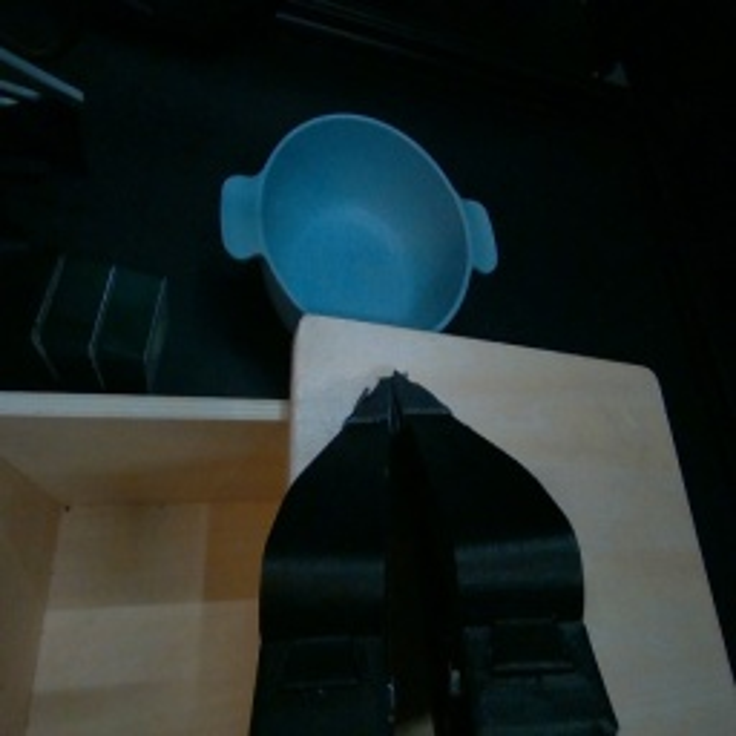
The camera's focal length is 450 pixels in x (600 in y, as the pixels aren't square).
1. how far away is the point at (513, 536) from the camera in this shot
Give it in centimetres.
7.5
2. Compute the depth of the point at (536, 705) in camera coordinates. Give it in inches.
2.5
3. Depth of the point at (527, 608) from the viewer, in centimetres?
7.2
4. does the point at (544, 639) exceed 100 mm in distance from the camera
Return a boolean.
false
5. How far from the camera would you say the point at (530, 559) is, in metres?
0.072
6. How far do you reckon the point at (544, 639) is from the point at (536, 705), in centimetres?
0.8
